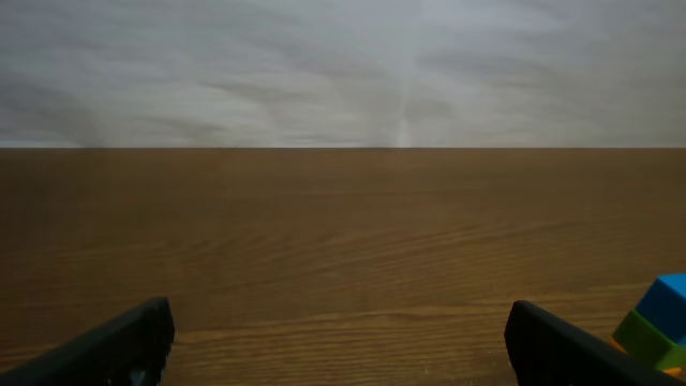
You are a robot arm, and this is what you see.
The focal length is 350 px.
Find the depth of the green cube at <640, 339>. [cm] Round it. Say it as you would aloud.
twenty-two centimetres

